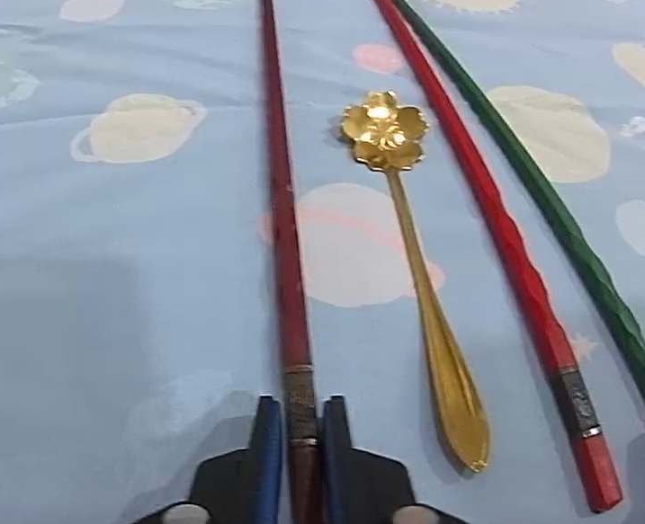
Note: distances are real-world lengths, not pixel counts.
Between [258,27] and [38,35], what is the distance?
95 millimetres

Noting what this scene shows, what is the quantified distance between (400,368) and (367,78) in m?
0.11

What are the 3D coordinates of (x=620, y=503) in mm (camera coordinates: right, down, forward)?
(80, 64, 121)

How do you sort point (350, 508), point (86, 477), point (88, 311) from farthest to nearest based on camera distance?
point (88, 311)
point (86, 477)
point (350, 508)

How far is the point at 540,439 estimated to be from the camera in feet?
0.43

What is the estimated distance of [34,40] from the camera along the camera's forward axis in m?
0.20

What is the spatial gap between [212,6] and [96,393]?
0.545ft

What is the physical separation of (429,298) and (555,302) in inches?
1.55

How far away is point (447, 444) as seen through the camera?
12.8cm

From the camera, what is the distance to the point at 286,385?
5.17 inches

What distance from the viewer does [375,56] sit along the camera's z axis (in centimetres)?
20.4

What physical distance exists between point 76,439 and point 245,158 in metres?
0.10

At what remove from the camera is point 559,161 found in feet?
0.60

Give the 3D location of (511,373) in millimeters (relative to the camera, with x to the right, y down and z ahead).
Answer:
(50, 29, 139)

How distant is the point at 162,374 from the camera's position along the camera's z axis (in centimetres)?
13.1

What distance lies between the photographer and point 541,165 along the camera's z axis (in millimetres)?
181

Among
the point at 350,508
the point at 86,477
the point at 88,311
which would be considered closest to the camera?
the point at 350,508

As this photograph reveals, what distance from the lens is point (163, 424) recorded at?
4.87 inches

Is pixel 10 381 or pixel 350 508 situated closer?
pixel 350 508

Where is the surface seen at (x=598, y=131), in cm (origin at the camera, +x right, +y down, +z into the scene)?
(10.9, -5.1, 19.5)

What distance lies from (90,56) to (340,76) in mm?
97

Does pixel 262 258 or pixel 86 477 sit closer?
pixel 86 477

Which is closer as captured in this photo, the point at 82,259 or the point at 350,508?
the point at 350,508
